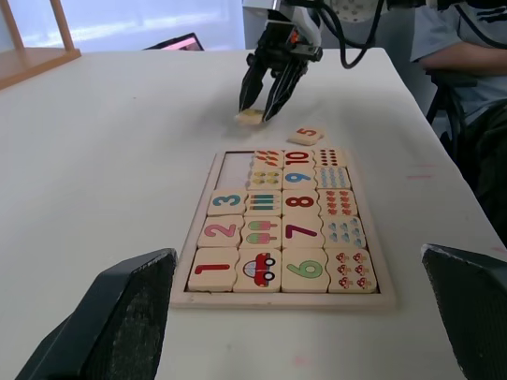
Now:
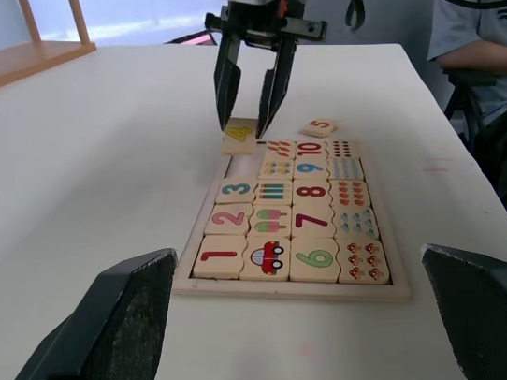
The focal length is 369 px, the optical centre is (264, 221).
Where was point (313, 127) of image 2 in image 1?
[301, 135]
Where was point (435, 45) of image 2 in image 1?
[417, 46]
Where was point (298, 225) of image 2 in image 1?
[289, 235]
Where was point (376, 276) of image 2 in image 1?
[364, 285]
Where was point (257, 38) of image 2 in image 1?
moved
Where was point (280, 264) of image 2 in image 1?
[271, 275]
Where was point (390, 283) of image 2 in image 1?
[377, 291]
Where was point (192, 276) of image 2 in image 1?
[187, 290]
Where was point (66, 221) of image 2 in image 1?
[59, 236]
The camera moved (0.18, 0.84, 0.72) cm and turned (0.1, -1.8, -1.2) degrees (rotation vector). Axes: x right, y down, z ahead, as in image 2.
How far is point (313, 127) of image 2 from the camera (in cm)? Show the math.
Match in image 1: (301, 135)
Lens distortion: small
Corrected for the turn = (301, 135) rotated by (-0.1, 1.8, 1.2) degrees = (315, 136)
Parallax in y = 136 - 127 = 9 px, too small to triangulate
Estimated depth ≈ 37.4 cm
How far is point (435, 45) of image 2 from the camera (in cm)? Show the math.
Match in image 1: (417, 46)
Lens distortion: small
Corrected for the turn = (417, 46) rotated by (-0.1, 1.8, 1.2) degrees = (434, 48)
Parallax in y = 48 - 45 = 3 px, too small to triangulate
Estimated depth ≈ 107.7 cm
